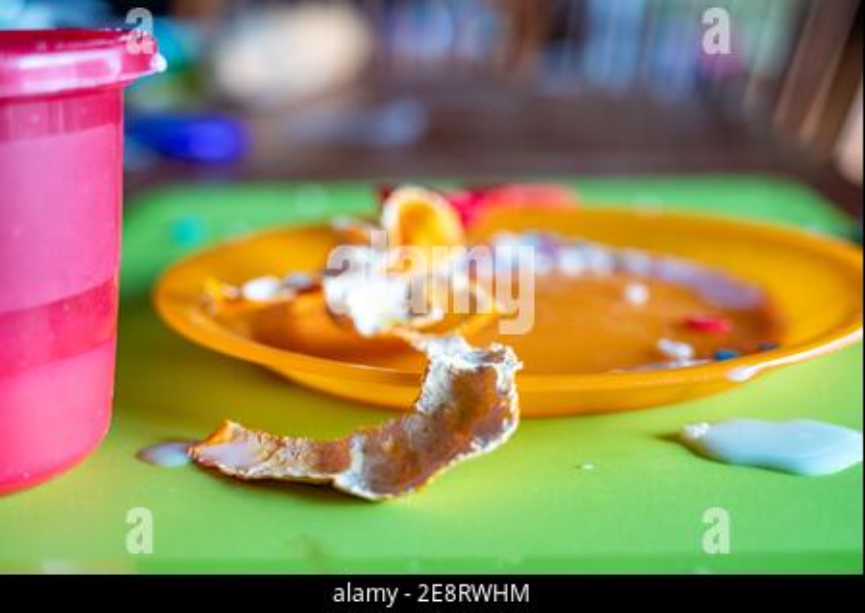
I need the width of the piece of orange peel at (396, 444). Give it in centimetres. approx. 3.4 centimetres
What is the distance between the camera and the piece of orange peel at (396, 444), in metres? approx. 0.392 metres
